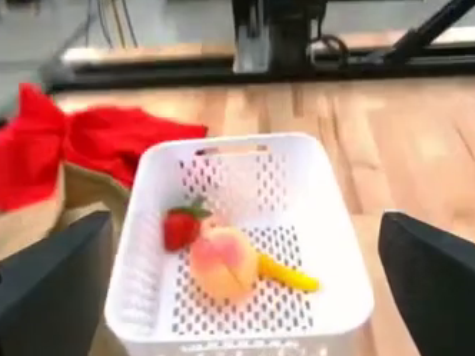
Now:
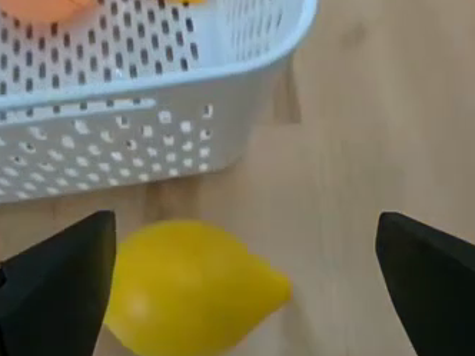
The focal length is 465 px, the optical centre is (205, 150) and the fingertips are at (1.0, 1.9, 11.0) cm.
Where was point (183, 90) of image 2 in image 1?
[312, 341]
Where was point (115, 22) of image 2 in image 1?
[262, 300]
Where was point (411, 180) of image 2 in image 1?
out of view
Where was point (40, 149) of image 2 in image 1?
out of view
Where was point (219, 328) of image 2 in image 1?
out of view
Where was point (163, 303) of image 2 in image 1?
out of view
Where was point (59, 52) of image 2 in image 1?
[229, 315]
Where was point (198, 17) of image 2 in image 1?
[313, 300]
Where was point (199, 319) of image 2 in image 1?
out of view
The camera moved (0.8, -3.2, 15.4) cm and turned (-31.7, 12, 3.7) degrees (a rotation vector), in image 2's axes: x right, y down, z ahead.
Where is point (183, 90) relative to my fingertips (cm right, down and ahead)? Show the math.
Match in image 1: (312, 341)
Lens distortion: small
Corrected for the turn = (312, 341) rotated by (31.7, -12, -3.7) degrees = (210, 68)
Shift in x = 210 − 183 = 27 px
Pixels from centre = 210 − 205 = 5 px
Depth = (focal length × move right − pixels from centre × move ahead) / shift = (465 × 0.8 − 5 × 15.4) / 27 = (372 − 77) / 27 = 295 / 27 = 10.9 cm
Right of the camera = (x − centre x) × depth / focal length = (183 − 205) × 10.9 / 465 = -0.5 cm
Down from the camera = (y − centre y) × depth / focal length = (90 − 150) × 10.9 / 465 = -1.4 cm
From the fingertips = (right, down, depth) − fingertips = (-0.5, -1.4, 10.9) − (1.0, 1.9, 11.0) = (-1.5, -3.3, -0.1) cm
Between the fingers? no
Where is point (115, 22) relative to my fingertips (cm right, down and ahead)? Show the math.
Match in image 1: (262, 300)
Lens distortion: small
Corrected for the turn = (262, 300) rotated by (31.7, -12, -3.7) degrees = (163, 34)
Shift in x = 163 − 115 = 48 px
Pixels from centre = 163 − 205 = -42 px
Depth = (focal length × move right − pixels from centre × move ahead) / shift = (465 × 0.8 − (-42) × 15.4) / 48 = (372 − (-646.8)) / 48 = 1018.8 / 48 = 21.2 cm
Right of the camera = (x − centre x) × depth / focal length = (115 − 205) × 21.2 / 465 = -4.1 cm
Down from the camera = (y − centre y) × depth / focal length = (22 − 150) × 21.2 / 465 = -5.8 cm
From the fingertips = (right, down, depth) − fingertips = (-4.1, -5.8, 21.2) − (1.0, 1.9, 11.0) = (-5.1, -7.7, 10.2) cm
Between the fingers? no
